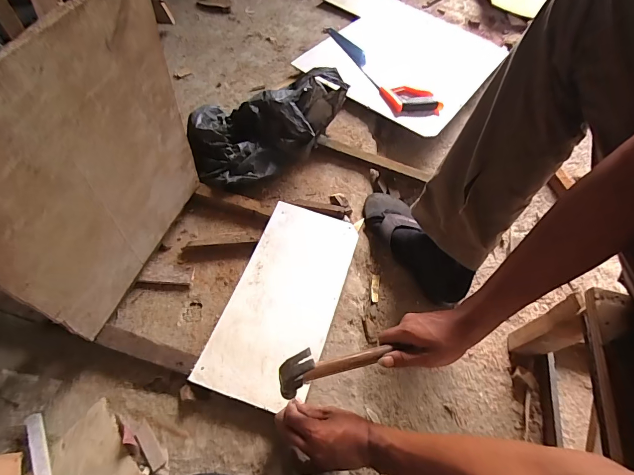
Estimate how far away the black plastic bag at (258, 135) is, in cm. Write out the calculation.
Edges: (187, 140), (348, 87)
Actual size ~ 36.8 cm
Size in the image = sqrt((348 - 187)**2 + (140 - 87)**2) = 169 px
Focal length ~ 350 px
Depth = focal length * actual size / size in the image = 350 * 36.8 / 169 = 76.2 cm
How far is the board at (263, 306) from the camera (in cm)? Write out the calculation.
Edges: (331, 216), (237, 399)
Actual size ~ 35.3 cm
Size in the image = sqrt((331 - 237)**2 + (399 - 216)**2) = 206 px
Depth = focal length * actual size / size in the image = 350 * 35.3 / 206 = 60.0 cm
